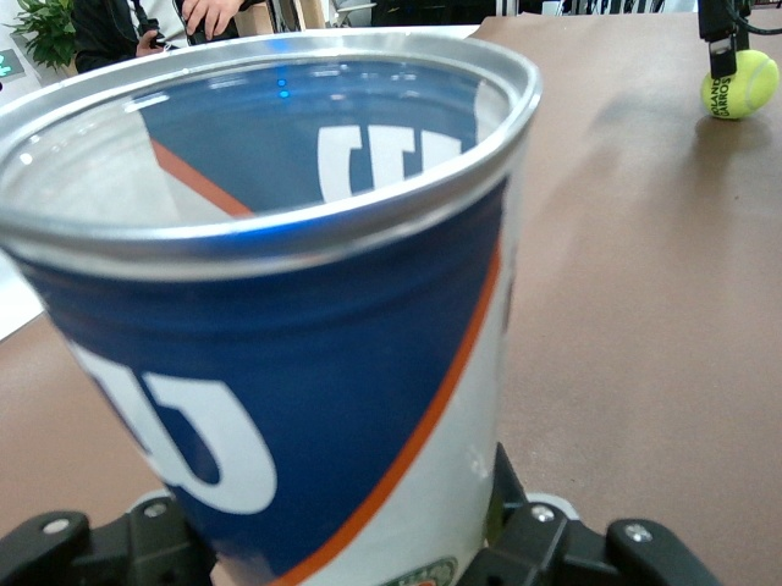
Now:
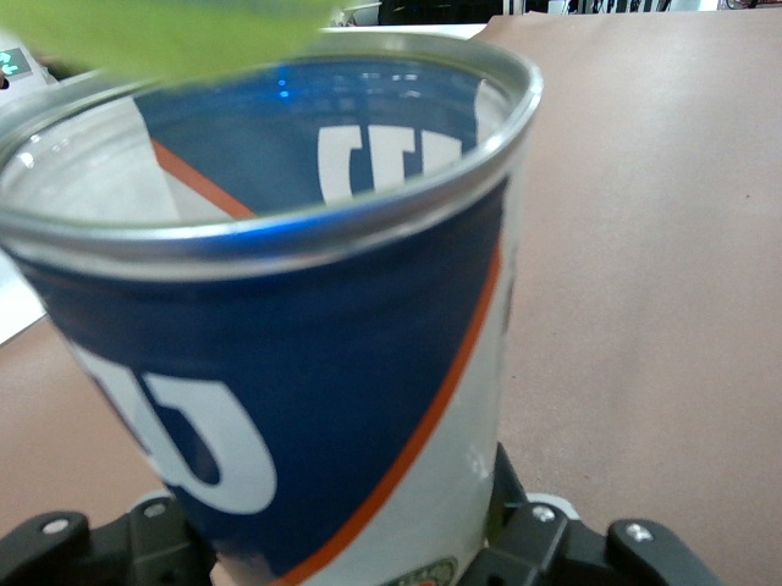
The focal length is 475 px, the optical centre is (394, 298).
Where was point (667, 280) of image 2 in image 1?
[656, 281]
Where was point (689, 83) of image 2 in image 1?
[680, 84]
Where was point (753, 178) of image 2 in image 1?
[742, 180]
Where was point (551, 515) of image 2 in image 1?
on the gripper
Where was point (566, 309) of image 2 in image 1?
[555, 311]
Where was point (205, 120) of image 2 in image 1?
moved
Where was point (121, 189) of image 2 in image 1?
moved
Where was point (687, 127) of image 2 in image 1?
[677, 128]
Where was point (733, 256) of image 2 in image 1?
[722, 258]
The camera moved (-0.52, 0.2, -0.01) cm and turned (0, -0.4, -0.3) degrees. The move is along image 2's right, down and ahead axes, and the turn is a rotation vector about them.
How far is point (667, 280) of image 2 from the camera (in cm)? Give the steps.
Match in image 1: (656, 281)
Lens distortion: small
Without the rotation = (656, 281) rotated by (0, 0.4, 0.3) degrees = (660, 282)
Disparity in x = 660 − 667 = -7 px, too small to triangulate
Depth by eye ≈ 33.7 cm
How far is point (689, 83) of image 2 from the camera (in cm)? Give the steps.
Match in image 1: (680, 84)
Lens distortion: small
Without the rotation = (680, 84) rotated by (0, 0.4, 0.3) degrees = (686, 85)
Disparity in x = 686 − 689 = -3 px, too small to triangulate
Depth by eye ≈ 63.5 cm
